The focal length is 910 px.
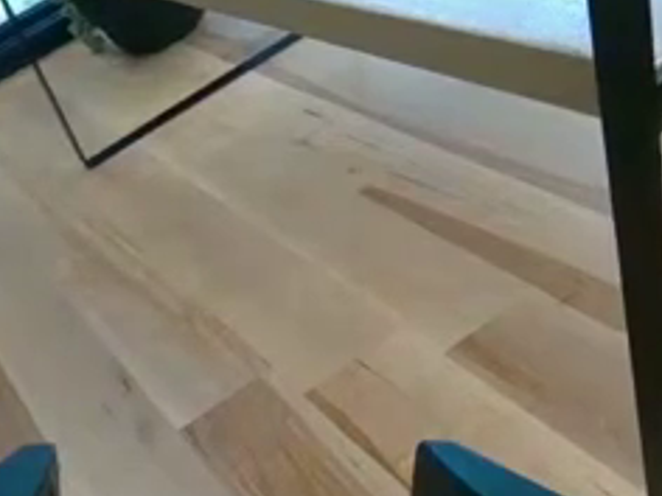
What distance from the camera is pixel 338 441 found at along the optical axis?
1.031 feet

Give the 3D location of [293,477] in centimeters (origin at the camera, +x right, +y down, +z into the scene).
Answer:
(-1.3, 7.8, 30.6)

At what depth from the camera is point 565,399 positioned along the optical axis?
0.306 meters

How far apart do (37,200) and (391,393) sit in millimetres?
290

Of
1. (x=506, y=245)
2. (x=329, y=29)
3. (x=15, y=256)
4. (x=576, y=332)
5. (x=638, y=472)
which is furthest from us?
(x=15, y=256)

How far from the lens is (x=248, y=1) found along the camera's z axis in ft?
0.821

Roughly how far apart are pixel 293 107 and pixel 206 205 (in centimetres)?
9.3

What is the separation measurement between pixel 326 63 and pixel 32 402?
0.930 ft

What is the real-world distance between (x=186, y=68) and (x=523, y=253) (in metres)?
0.324

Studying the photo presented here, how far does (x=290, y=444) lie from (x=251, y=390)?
0.117 feet

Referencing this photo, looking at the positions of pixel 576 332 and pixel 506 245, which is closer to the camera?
pixel 576 332

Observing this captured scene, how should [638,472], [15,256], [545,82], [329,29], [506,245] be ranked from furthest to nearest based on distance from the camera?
[15,256]
[506,245]
[638,472]
[329,29]
[545,82]

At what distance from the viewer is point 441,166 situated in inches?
17.11

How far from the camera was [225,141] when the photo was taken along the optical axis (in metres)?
0.516

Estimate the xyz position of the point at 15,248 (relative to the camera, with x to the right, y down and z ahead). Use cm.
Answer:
(-17.5, -0.1, 48.6)

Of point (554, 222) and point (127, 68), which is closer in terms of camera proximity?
point (554, 222)

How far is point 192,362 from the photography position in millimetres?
367

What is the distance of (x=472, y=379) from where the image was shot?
0.323 m

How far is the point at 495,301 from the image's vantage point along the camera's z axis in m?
0.352

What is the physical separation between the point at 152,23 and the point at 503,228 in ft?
1.190

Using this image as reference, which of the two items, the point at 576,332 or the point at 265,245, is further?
the point at 265,245

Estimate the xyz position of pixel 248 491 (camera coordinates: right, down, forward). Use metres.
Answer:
(-0.028, 0.083, 0.305)

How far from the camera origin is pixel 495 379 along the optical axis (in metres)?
0.320
